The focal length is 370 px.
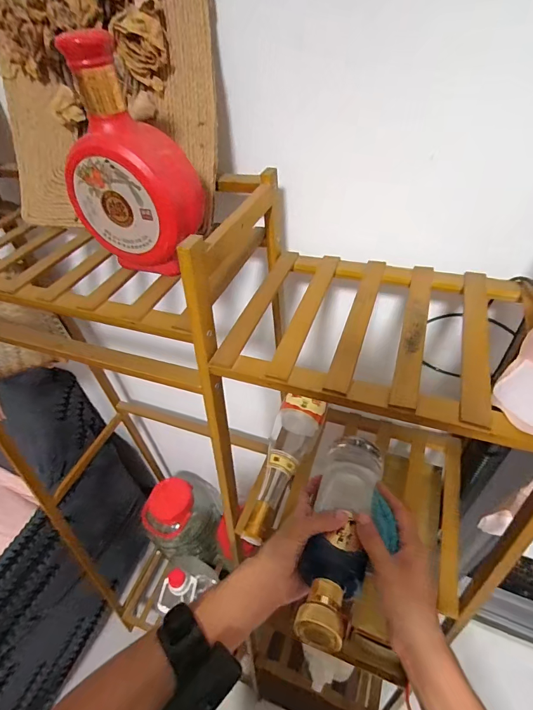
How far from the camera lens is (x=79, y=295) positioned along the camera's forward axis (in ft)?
1.263

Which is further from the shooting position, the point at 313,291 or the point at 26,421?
the point at 26,421

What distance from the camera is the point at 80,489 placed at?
1082mm

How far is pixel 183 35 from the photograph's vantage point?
0.359m

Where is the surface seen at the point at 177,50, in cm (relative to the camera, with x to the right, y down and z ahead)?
(-8.8, -30.4, 36.7)

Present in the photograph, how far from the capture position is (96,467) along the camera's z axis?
1.106 meters

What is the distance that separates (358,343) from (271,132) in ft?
0.977

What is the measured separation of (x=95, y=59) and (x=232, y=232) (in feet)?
0.536

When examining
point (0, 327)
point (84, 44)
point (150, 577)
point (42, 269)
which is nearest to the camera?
point (84, 44)

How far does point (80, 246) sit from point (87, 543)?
3.341 feet

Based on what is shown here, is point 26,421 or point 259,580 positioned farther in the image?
point 26,421

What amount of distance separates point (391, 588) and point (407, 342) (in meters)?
0.236

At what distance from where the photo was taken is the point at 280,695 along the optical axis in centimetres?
96.4

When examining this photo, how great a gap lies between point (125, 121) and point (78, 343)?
0.607m

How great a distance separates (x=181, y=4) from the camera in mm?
349

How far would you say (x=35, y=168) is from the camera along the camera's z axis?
1.586 ft

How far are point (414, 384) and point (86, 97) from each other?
34.8 cm

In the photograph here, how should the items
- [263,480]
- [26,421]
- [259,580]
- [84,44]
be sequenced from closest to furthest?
[84,44] → [259,580] → [263,480] → [26,421]

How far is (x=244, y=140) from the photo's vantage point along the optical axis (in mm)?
447

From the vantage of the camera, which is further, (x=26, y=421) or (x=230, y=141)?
(x=26, y=421)

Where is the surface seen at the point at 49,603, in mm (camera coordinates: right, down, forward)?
(-593, 678, 1004)

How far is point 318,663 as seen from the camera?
74.7cm

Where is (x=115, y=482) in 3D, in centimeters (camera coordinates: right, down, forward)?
(-48.0, 40.5, 117.2)
